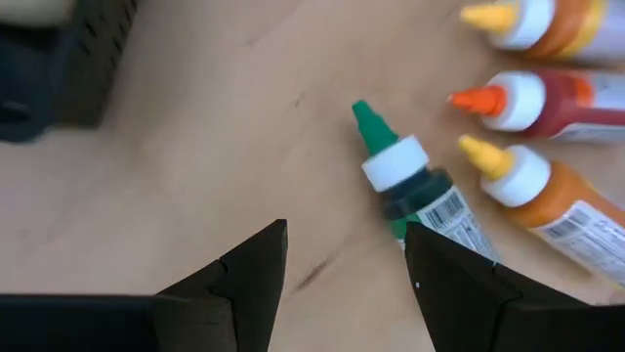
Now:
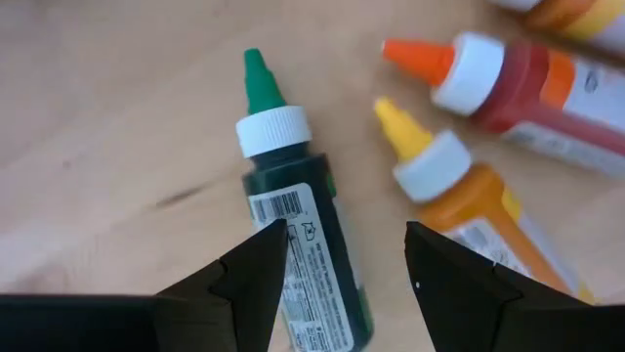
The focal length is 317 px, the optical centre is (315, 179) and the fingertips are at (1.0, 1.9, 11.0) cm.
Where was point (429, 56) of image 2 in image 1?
[487, 96]
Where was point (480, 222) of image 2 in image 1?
[579, 205]
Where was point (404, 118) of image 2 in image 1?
[487, 145]
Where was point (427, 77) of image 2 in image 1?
[488, 111]
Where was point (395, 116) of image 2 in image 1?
[480, 146]
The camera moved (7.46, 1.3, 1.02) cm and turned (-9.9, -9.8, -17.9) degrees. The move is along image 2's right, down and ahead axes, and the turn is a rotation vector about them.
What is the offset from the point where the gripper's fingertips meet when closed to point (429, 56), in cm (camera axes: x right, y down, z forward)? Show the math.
In image 1: (487, 96)
Lens distortion: small
Corrected for the turn = (487, 96) rotated by (9.9, 9.8, 17.9) degrees = (607, 99)
Parallax in x = 607 - 429 = 178 px
Pixels from centre = 607 - 315 = 292 px
Depth = (focal length * move right - pixels from centre * move ahead) / parallax = (317 * 7.46 - 292 * 1.02) / 178 = (2364.82 - 297.84) / 178 = 2066.98 / 178 = 11.6 cm
Right of the camera = (x - centre x) * depth / focal length = (429 - 315) * 11.6 / 317 = 4.2 cm
Down from the camera = (y - centre y) * depth / focal length = (56 - 179) * 11.6 / 317 = -4.5 cm
From the fingertips = (right, down, depth) - fingertips = (4.2, -4.5, 11.6) - (1.0, 1.9, 11.0) = (3.2, -6.4, 0.6) cm
Between the fingers? no
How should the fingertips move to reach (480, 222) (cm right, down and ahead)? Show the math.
In image 1: (579, 205)
Lens distortion: small
Corrected for the turn = (579, 205) rotated by (9.9, 9.8, 17.9) degrees = (661, 252)
Parallax in x = 661 - 480 = 181 px
Pixels from centre = 661 - 315 = 346 px
Depth = (focal length * move right - pixels from centre * move ahead) / parallax = (317 * 7.46 - 346 * 1.02) / 181 = (2364.82 - 352.92) / 181 = 2011.9 / 181 = 11.1 cm
Right of the camera = (x - centre x) * depth / focal length = (480 - 315) * 11.1 / 317 = 5.8 cm
Down from the camera = (y - centre y) * depth / focal length = (222 - 179) * 11.1 / 317 = 1.5 cm
From the fingertips = (right, down, depth) - fingertips = (5.8, 1.5, 11.1) - (1.0, 1.9, 11.0) = (4.8, -0.4, 0.1) cm
Between the fingers? maybe
